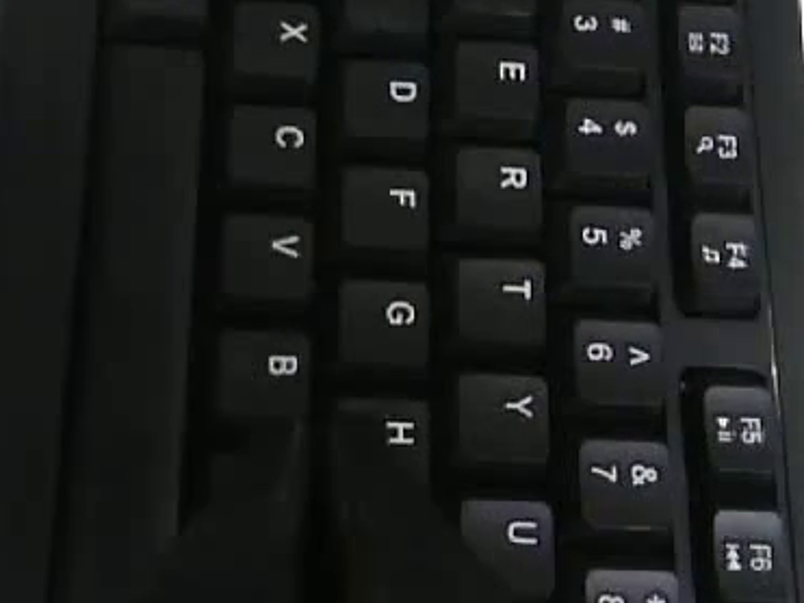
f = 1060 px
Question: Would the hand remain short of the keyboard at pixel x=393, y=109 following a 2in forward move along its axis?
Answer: Yep

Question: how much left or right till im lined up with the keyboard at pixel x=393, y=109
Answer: That's 15mm right.

